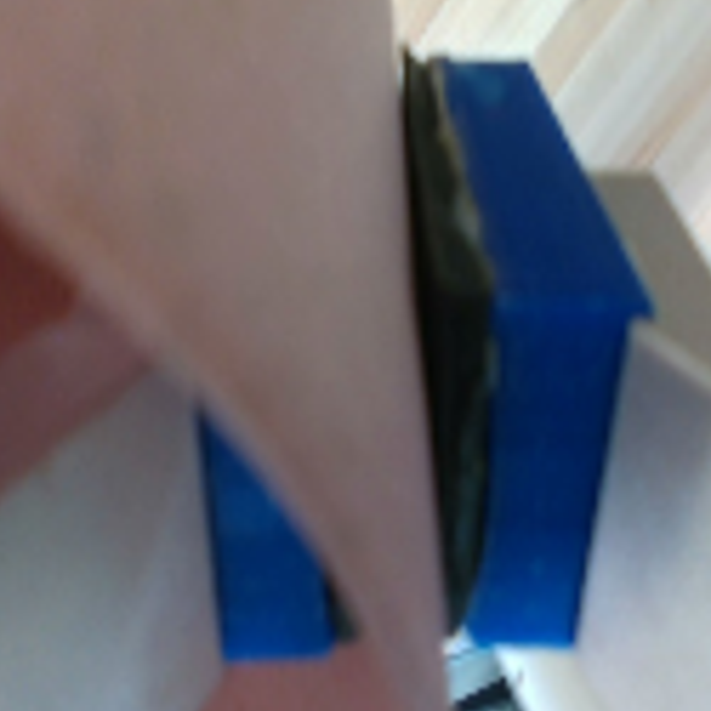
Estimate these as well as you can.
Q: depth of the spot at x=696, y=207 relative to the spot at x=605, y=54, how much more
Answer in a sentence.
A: Measured from the camera, the spot at x=696, y=207 sits behind the spot at x=605, y=54 by 7.7cm.
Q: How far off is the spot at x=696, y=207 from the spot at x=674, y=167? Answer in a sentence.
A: Measured in 3D, the distance from the spot at x=674, y=167 to the spot at x=696, y=207 is 4.1cm.
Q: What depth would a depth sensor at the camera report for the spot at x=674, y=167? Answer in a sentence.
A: Looking through the camera, the spot at x=674, y=167 is about 56.4cm away.
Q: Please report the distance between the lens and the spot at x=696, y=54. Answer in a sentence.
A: The range from the camera to the spot at x=696, y=54 is 53.1cm.
